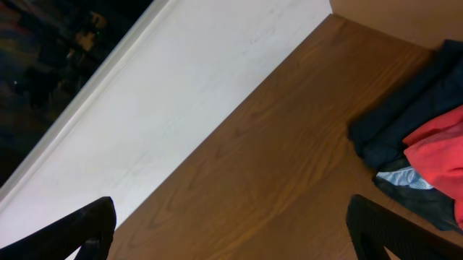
With respect to the gripper tips, the lateral displacement of the coral-red garment located at (435,152) is 11.8 inches to the right.
Along the tool axis, the coral-red garment located at (435,152) sits beyond the tool tip by 8.9 inches.
